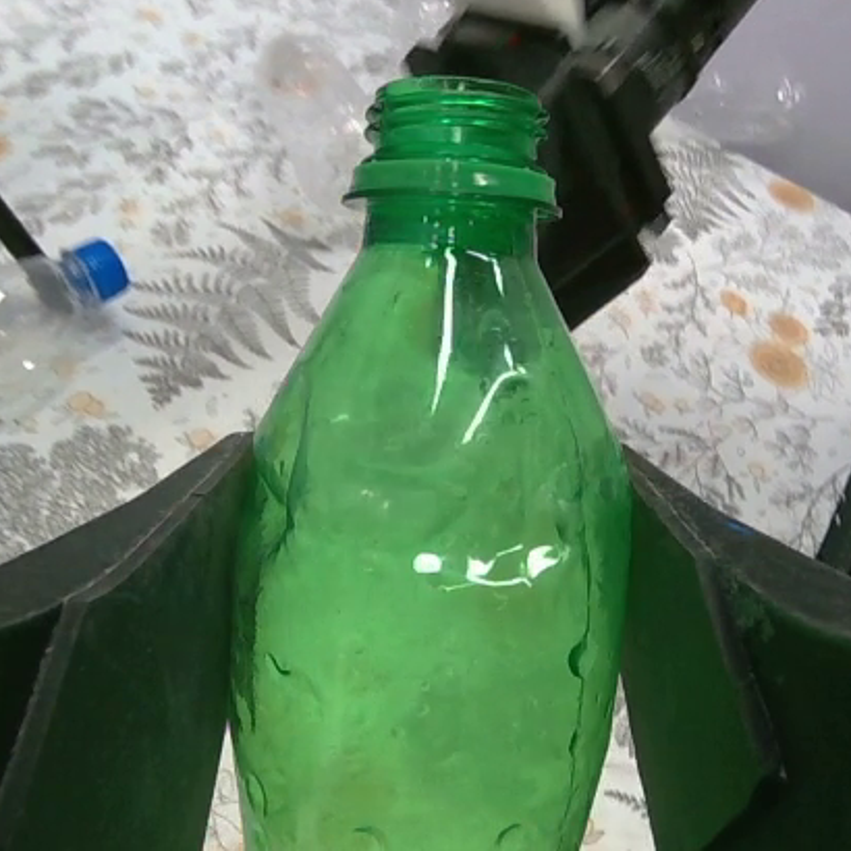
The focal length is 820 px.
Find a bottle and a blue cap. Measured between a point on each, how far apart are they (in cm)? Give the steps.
Bottle: at (434, 530), depth ≈ 9.7 cm
Blue cap: at (92, 268), depth ≈ 38.5 cm
Offset in the image plane ≈ 17.6 cm
Depth offset = 38.5 - 9.7 = 28.8 cm
Total distance = sqrt(offset in the image plane^2 + depth offset^2) = sqrt(17.6^2 + 28.8^2) = 33.8 cm
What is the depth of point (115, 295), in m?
0.40
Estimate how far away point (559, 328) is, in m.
0.12
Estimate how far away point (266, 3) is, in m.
0.70
